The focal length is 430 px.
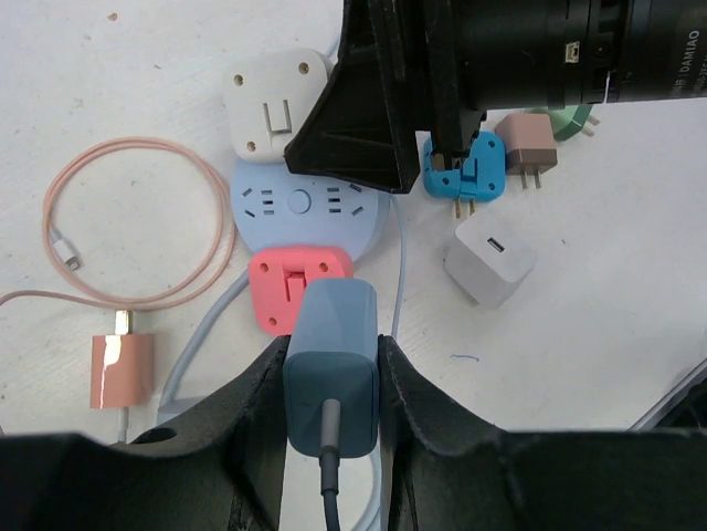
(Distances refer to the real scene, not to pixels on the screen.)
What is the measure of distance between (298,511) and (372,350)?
234 millimetres

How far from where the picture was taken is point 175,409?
0.289m

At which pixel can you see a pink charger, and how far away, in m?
(120, 371), 0.247 m

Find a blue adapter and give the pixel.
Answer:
(463, 172)

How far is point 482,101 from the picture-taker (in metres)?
0.183

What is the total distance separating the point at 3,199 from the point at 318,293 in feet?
0.866

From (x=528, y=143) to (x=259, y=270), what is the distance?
0.773 feet

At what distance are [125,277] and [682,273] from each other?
47.0 centimetres

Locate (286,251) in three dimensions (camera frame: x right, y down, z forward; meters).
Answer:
(-0.046, -0.011, 0.270)

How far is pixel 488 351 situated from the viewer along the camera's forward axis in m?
0.344

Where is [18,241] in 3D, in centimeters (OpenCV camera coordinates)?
(-22.6, -1.8, 28.0)

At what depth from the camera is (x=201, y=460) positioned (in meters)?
0.049

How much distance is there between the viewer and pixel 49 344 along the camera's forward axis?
0.277m

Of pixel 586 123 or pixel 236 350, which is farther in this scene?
pixel 586 123

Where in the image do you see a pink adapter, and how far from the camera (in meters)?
[289,277], 0.274 meters

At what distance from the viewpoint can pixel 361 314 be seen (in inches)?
5.37

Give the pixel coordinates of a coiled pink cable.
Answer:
(138, 221)

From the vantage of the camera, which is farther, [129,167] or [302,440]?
[129,167]

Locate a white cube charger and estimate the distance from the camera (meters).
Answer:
(489, 257), 0.285 meters

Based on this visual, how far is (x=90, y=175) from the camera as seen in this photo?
29.5cm

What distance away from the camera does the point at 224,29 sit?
0.328 m

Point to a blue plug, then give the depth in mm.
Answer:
(330, 388), 120 mm

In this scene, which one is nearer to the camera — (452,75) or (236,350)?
(452,75)
